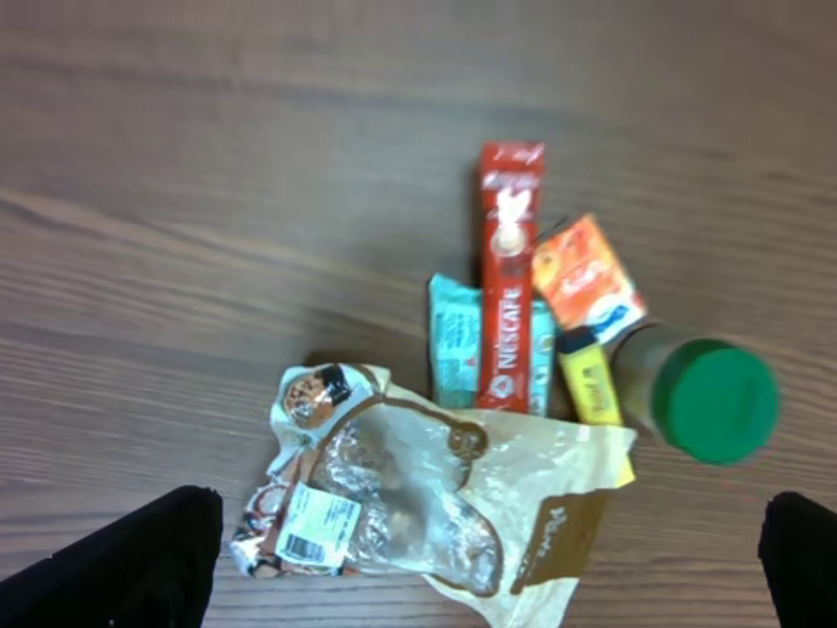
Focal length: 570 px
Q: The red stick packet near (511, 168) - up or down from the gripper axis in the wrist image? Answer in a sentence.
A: Judging by the wrist camera, the tool tip reaches alignment with the red stick packet near (511, 168) by moving up.
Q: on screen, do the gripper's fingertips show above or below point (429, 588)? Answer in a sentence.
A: The gripper's fingertips appear above point (429, 588) in the picture.
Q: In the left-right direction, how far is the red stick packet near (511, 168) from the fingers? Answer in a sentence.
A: The left-right offset of the red stick packet near (511, 168) with respect to the end effector is 0.8 centimeters right.
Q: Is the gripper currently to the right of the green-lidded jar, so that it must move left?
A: no
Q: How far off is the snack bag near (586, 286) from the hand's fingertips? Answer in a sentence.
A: The snack bag near (586, 286) sits 25.9 centimeters from the gripper's fingertips.
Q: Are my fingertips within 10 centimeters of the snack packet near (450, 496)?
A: no
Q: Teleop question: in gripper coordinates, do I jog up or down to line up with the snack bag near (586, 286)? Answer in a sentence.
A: In the gripper frame, the vertical direction toward the snack bag near (586, 286) is down.
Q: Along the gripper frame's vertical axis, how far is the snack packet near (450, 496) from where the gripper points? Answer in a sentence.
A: The up/down offset of the snack packet near (450, 496) from the tool axis, in the end effector's frame, is 16.5 centimeters down.
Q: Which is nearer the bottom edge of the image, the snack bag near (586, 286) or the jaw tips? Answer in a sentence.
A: The jaw tips are closer to the bottom edge than the snack bag near (586, 286).
